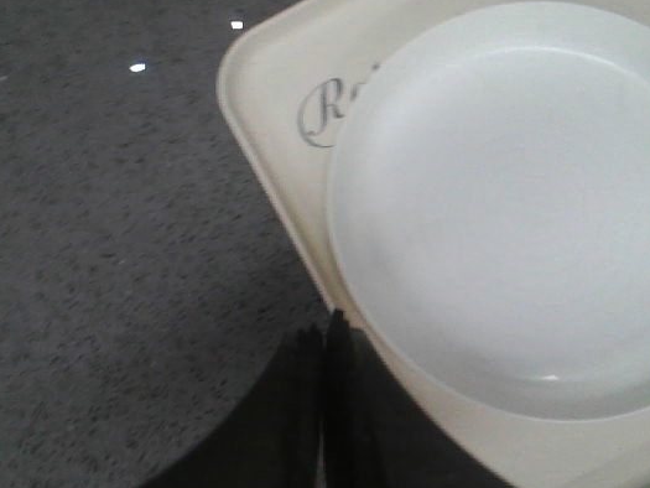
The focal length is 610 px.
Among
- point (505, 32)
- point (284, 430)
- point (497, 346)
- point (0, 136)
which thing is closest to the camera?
point (284, 430)

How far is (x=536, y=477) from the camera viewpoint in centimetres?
25.9

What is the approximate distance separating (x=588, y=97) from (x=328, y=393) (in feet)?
0.79

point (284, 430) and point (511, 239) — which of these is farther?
point (511, 239)

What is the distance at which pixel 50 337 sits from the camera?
0.974 ft

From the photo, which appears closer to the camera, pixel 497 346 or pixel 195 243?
pixel 497 346

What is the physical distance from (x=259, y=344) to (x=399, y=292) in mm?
70

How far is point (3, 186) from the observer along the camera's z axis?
319 mm

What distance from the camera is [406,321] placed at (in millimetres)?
273

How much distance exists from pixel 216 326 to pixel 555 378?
154mm

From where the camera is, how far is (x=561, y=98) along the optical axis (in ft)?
0.96

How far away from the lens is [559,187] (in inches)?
11.19

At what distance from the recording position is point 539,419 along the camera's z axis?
25.0 cm

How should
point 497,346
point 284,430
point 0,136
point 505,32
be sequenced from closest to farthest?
point 284,430 < point 497,346 < point 505,32 < point 0,136

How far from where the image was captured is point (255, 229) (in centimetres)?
29.9

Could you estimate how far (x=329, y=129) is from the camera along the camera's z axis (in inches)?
11.97

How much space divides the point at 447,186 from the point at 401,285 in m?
0.05

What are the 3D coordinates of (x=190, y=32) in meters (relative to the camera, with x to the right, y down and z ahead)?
(-0.073, -0.114, 0.328)

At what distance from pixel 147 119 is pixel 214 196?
0.06m

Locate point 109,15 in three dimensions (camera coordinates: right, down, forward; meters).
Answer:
(-0.119, -0.126, 0.337)

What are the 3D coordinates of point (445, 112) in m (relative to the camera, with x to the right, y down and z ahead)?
(0.059, -0.065, 0.298)

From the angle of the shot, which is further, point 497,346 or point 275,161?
point 275,161
